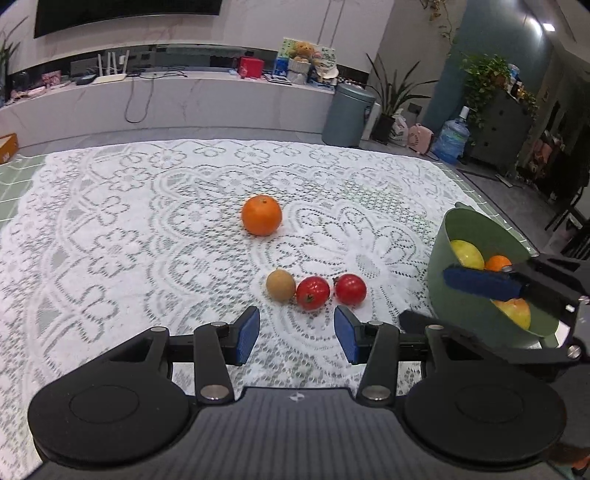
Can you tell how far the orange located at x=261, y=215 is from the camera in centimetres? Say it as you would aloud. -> twenty-eight centimetres
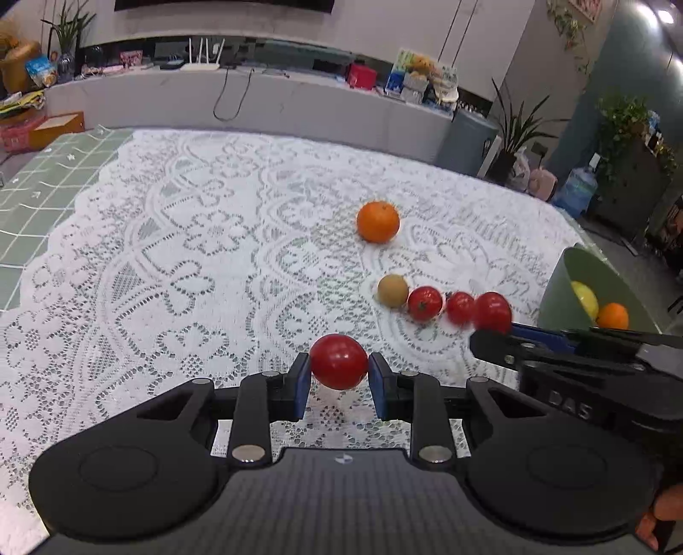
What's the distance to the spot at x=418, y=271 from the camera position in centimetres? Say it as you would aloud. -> thirty-two centimetres
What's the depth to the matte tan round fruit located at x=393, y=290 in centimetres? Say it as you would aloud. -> twenty-six centimetres
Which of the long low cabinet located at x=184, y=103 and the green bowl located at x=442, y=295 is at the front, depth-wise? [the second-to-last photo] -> the green bowl
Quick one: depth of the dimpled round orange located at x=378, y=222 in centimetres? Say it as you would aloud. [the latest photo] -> thirty-one centimetres
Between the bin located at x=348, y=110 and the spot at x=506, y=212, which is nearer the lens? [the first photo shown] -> the bin located at x=348, y=110
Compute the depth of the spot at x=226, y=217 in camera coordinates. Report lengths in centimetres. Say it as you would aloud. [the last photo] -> thirty centimetres
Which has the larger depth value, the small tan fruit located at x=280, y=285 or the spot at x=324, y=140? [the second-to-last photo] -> the spot at x=324, y=140
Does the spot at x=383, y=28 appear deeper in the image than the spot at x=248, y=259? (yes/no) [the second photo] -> yes
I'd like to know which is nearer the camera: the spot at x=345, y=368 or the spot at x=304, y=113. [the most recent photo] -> the spot at x=345, y=368
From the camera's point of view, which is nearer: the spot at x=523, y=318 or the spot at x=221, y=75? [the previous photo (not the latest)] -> the spot at x=523, y=318
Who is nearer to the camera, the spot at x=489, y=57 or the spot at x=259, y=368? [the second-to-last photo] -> the spot at x=259, y=368
